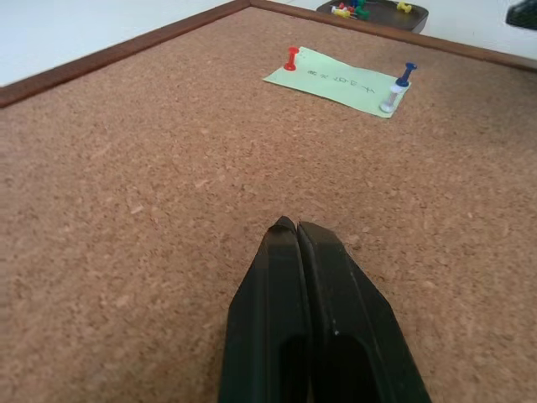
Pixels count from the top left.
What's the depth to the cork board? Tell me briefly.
Somewhere near 12.5 centimeters.
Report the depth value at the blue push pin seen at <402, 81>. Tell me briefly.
Roughly 19.4 centimeters from the viewpoint.
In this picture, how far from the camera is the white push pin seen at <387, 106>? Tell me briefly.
Depth: 17.0 centimeters.
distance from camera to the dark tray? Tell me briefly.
Approximately 30.1 centimeters.
